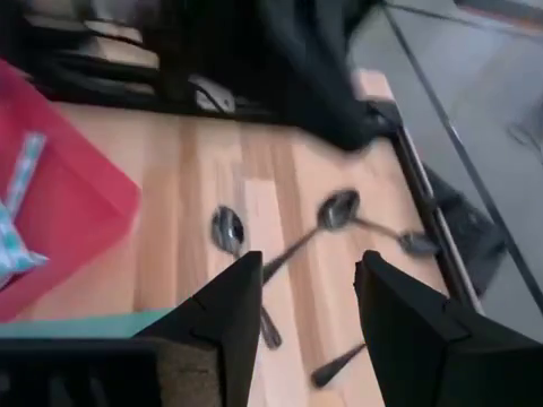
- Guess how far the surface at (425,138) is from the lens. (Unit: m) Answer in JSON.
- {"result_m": 2.048}
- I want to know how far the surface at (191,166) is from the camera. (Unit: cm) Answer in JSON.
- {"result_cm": 48.4}
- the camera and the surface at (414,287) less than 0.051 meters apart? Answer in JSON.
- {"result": false}
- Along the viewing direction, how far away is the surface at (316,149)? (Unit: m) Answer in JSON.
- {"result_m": 0.569}
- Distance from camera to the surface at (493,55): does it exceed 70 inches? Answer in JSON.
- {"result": true}
